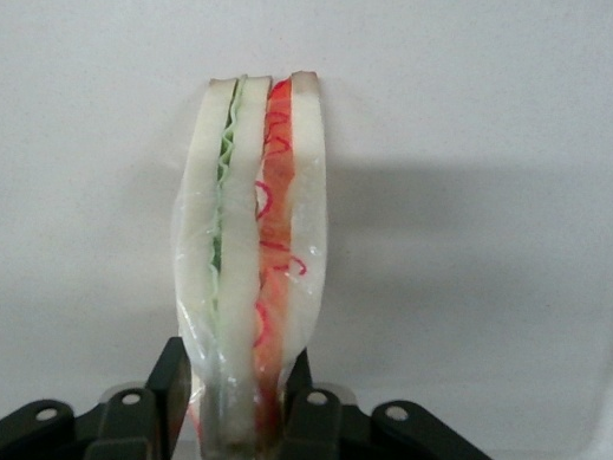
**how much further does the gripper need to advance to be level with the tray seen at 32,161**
About 54 mm, forward only.

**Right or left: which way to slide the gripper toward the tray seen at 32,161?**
That's left.

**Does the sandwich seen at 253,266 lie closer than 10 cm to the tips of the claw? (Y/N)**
Y

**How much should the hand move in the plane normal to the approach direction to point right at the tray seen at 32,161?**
Shift 95 mm left and 68 mm up.

